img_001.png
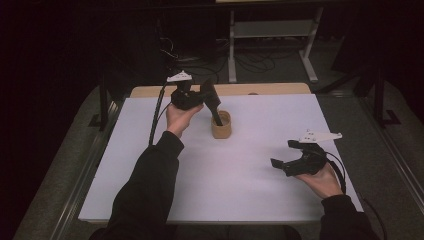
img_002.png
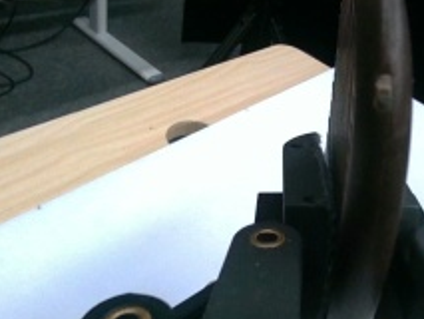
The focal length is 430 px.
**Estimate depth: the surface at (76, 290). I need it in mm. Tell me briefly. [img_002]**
Roughly 260 mm from the viewpoint.

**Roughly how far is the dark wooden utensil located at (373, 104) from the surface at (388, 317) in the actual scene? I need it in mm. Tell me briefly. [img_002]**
Approximately 46 mm.

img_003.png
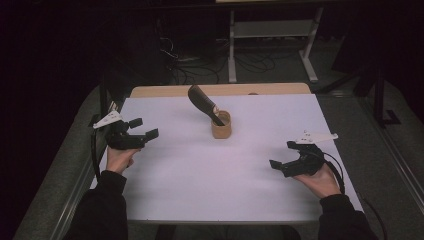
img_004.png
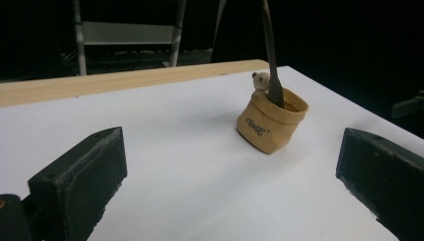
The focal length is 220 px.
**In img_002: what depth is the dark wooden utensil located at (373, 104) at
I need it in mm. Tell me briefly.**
Maybe 58 mm.

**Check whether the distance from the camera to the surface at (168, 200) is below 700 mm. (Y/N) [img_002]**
Y.

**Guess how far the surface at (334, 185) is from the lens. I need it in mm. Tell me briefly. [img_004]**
It's about 303 mm away.

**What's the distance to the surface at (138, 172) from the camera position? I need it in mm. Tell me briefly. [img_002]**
334 mm.

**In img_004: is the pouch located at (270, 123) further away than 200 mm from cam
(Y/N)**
Y.

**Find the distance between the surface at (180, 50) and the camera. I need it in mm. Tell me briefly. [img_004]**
2372 mm, roughly.

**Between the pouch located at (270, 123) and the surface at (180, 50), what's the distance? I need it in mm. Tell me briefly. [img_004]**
My estimate is 2257 mm.

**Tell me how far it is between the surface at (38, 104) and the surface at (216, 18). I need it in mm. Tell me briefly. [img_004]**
Around 2424 mm, point to point.

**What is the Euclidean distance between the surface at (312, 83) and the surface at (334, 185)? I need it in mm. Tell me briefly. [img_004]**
It's about 382 mm.

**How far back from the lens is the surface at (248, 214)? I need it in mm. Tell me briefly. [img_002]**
Its depth is about 317 mm.

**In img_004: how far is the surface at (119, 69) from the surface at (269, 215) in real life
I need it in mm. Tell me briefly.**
~1808 mm

